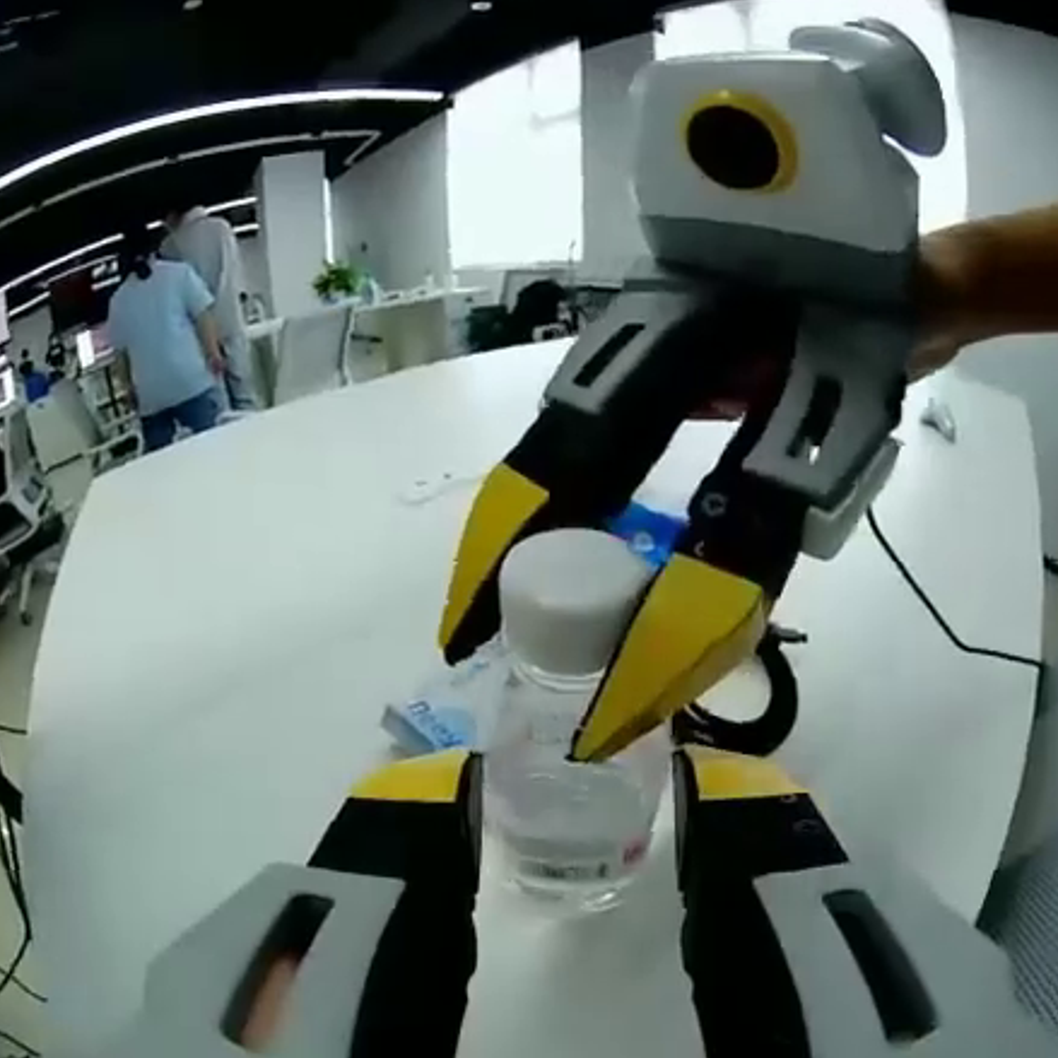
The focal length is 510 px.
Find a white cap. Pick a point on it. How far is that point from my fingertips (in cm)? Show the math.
Where the fingertips would meet: pixel (548, 735), depth: about 12.4 cm
White cap: pixel (572, 584), depth: about 10.2 cm
Forward = object depth - fingertip depth = 10.2 - 12.4 = -2.2 cm
Right of the fingertips: about 0.5 cm
Down from the fingertips: about -4.1 cm
Straight-line distance = sqrt(forward^2 + right^2 + down^2) = sqrt((-2.2)^2 + 0.5^2 + (-4.1)^2) = 4.7 cm
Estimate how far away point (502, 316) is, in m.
2.76
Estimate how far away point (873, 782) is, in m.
0.23
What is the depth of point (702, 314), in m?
0.13
